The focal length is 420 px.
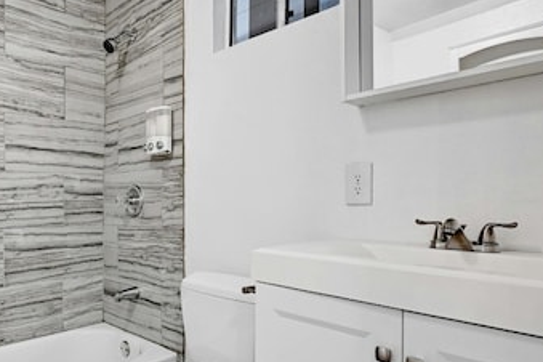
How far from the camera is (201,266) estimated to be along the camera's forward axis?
6.00 feet

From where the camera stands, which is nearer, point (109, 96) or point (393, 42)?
point (393, 42)

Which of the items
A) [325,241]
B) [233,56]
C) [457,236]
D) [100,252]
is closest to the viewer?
[457,236]

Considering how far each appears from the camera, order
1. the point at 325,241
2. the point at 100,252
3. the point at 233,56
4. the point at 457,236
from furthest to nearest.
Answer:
the point at 100,252 → the point at 233,56 → the point at 325,241 → the point at 457,236

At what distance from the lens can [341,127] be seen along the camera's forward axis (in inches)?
57.2

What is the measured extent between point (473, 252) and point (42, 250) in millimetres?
1940

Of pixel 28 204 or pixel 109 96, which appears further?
pixel 109 96

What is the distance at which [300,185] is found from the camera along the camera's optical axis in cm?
154

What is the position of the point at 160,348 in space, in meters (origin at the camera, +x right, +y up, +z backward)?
(-0.54, -0.81, -1.89)

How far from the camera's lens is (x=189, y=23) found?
6.41 ft

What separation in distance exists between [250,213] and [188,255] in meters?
0.42

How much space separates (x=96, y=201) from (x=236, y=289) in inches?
49.9

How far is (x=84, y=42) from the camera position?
7.51ft

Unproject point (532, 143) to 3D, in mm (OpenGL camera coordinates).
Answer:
(596, 83, -1155)

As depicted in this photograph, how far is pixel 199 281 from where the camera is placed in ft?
5.12

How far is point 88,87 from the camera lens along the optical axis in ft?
7.54

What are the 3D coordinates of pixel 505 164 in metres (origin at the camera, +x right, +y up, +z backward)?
(0.55, 0.03, -1.18)

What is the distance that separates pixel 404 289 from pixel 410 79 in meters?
0.64

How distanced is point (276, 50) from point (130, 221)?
118 centimetres

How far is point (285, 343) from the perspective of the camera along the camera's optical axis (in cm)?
106

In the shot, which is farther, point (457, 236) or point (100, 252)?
point (100, 252)

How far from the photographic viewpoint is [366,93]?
1313 millimetres

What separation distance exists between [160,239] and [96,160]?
27.9 inches
